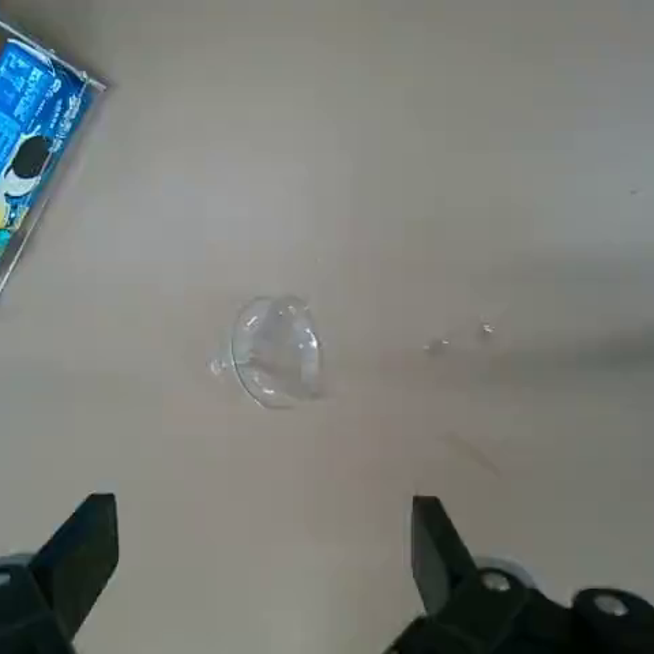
hand lined up w/ the funnel to within 0.6 inches?
=> No.
Forward distance along the gripper's pointing direction, fingertips to the funnel?
=> 16.3 inches.
